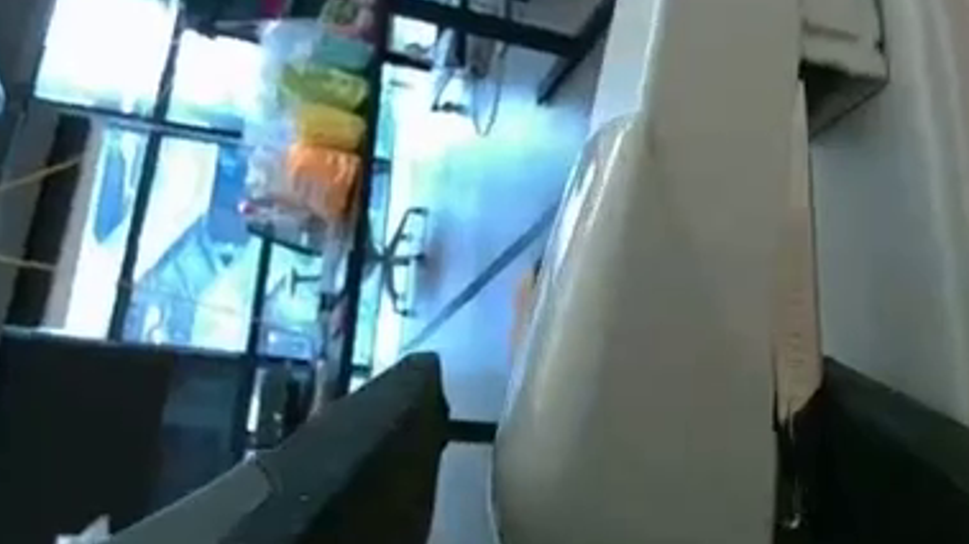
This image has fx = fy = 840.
1. Give the two-axis move, ignoring depth, that centers the gripper on the white bottle near (678, 310). [millimetres] A rough figure will do.
2 millimeters right, then 19 millimeters up
